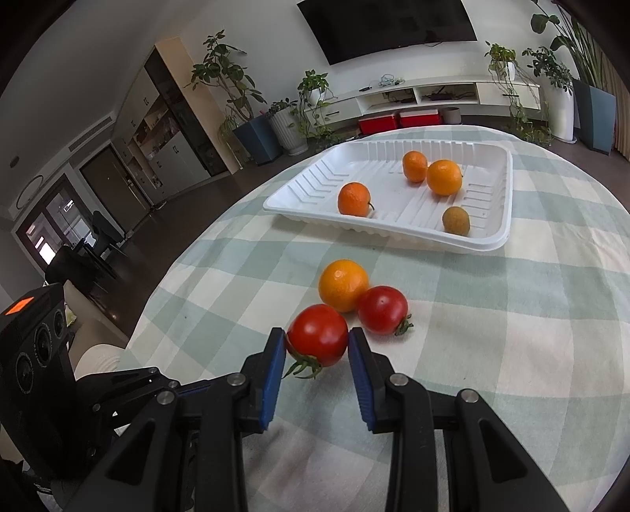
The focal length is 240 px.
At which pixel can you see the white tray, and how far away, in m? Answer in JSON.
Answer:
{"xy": [393, 228], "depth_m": 0.176}

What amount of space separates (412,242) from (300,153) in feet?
7.729

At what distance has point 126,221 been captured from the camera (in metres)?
3.863

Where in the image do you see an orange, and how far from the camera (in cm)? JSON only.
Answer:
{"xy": [342, 284], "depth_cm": 16.1}

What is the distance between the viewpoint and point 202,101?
2.186m

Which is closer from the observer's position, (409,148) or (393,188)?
(393,188)

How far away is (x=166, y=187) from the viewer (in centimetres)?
380.6

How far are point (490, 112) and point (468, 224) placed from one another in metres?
2.191

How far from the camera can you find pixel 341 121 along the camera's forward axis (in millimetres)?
1979

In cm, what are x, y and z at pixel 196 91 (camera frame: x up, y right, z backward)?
(223.4, -146.3, -206.2)

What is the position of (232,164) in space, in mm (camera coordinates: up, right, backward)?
(1423, -1096, -2799)

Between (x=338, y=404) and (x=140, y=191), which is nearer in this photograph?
(x=338, y=404)

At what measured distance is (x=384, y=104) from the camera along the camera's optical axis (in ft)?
5.526

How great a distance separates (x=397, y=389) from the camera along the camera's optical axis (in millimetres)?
73

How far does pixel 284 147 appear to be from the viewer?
2.244m

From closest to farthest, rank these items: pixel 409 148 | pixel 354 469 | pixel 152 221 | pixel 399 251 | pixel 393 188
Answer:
pixel 354 469, pixel 399 251, pixel 393 188, pixel 409 148, pixel 152 221

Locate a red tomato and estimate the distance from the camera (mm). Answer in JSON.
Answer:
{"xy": [318, 335], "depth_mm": 111}

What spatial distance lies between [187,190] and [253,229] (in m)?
4.195

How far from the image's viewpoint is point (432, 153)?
0.886 feet

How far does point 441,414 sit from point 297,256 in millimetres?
202
